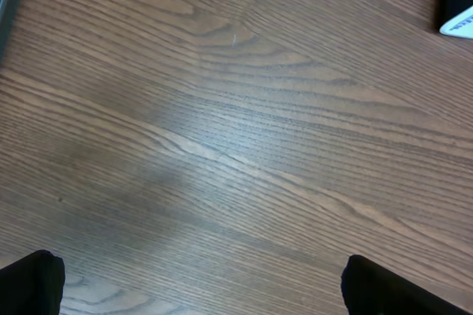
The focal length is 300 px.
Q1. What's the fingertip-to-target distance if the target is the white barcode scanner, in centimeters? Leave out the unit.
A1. 36.7

